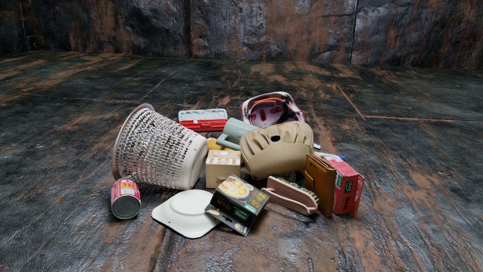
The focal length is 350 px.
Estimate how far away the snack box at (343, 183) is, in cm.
86.6
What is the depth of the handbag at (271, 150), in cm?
94.5
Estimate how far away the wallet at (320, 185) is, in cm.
86.4
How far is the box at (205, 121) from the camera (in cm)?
140.2
